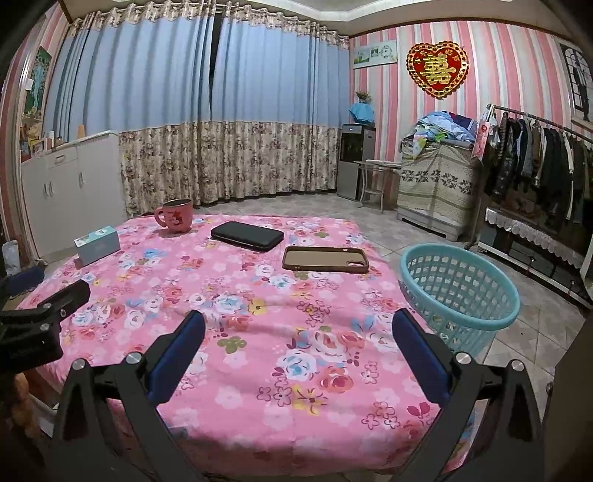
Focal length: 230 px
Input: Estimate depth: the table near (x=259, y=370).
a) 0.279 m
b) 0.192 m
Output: b) 0.192 m
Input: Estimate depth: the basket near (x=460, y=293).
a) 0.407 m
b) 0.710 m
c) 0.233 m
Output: a) 0.407 m
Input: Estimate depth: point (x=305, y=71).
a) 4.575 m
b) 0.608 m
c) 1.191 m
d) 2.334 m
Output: d) 2.334 m
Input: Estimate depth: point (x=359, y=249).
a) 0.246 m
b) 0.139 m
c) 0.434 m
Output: c) 0.434 m
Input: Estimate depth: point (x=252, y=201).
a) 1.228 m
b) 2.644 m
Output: b) 2.644 m
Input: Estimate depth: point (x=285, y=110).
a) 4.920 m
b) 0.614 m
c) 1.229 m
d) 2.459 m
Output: d) 2.459 m
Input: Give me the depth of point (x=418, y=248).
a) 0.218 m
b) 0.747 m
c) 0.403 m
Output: c) 0.403 m
